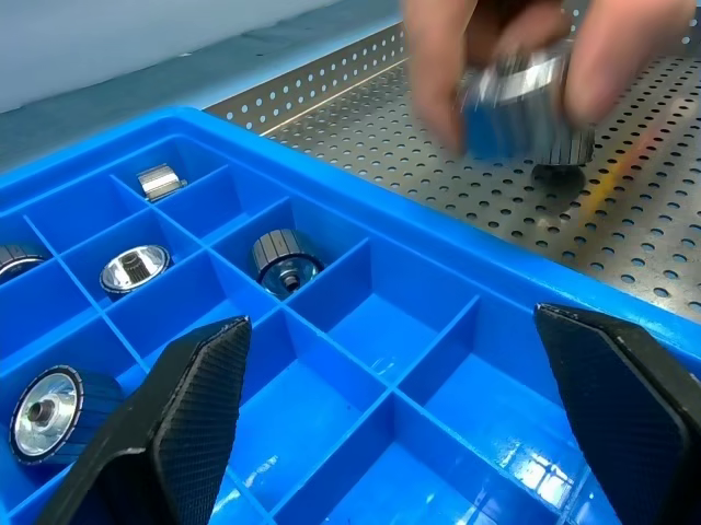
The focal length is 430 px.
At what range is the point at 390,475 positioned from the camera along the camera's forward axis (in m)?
0.15

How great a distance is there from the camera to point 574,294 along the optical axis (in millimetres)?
134

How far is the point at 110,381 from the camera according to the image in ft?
0.56

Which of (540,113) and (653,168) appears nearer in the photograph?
(540,113)

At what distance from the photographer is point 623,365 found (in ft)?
0.23

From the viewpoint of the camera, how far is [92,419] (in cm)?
15.3

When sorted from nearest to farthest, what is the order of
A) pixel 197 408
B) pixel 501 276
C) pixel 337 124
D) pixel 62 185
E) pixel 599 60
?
pixel 197 408 → pixel 599 60 → pixel 501 276 → pixel 62 185 → pixel 337 124

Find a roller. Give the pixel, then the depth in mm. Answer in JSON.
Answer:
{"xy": [516, 103], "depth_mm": 118}

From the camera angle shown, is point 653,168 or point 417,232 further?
point 653,168

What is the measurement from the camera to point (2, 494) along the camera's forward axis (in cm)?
12.5

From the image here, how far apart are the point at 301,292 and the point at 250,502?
7.9cm

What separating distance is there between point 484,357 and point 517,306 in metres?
0.04

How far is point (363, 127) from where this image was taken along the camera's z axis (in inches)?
14.33

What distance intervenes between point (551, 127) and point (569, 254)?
13.3 cm

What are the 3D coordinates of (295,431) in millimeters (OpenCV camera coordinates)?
(-22, 66, 168)

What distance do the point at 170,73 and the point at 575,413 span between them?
1.812ft

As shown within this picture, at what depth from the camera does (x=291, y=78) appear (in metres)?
0.38

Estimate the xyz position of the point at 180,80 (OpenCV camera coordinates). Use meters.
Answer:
(-0.195, -0.210, 0.485)
